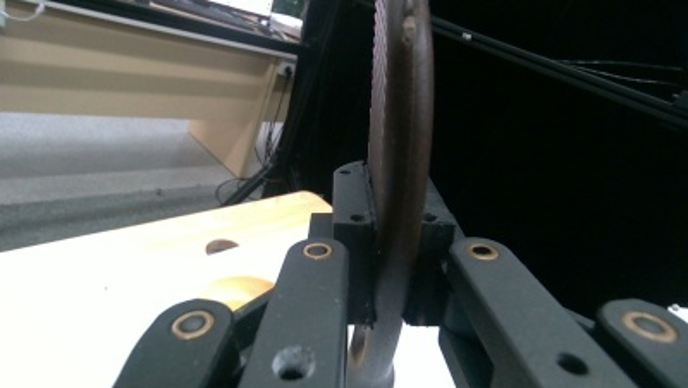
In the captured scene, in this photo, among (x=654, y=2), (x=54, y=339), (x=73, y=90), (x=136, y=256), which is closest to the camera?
(x=54, y=339)

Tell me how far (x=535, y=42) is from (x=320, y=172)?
89.5cm

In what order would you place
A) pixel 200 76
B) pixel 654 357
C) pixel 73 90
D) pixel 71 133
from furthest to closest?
pixel 71 133
pixel 200 76
pixel 73 90
pixel 654 357

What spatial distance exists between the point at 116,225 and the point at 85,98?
1.536 feet

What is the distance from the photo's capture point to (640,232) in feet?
3.108

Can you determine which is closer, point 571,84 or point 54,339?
point 54,339

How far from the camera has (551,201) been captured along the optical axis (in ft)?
3.483

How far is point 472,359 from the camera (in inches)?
2.90

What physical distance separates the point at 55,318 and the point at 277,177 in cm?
131.0

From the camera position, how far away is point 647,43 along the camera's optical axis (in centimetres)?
89.9

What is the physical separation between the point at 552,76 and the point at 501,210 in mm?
405

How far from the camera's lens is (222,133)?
6.515ft

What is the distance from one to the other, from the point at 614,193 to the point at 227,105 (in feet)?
4.937

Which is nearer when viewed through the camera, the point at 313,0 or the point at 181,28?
the point at 181,28

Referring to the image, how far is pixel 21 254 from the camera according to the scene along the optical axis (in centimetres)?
36.2

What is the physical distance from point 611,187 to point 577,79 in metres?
0.295

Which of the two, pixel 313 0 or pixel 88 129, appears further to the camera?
pixel 88 129

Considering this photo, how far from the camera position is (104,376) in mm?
278

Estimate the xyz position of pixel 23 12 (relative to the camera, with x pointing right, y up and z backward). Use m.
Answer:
(-0.926, 0.524, -1.051)

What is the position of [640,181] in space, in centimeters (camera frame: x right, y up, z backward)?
(73.7, 3.2, -92.9)

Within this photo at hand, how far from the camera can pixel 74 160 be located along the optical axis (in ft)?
5.336

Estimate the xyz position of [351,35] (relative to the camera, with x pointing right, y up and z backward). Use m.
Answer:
(0.028, 0.580, -1.349)

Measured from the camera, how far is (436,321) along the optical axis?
88 millimetres
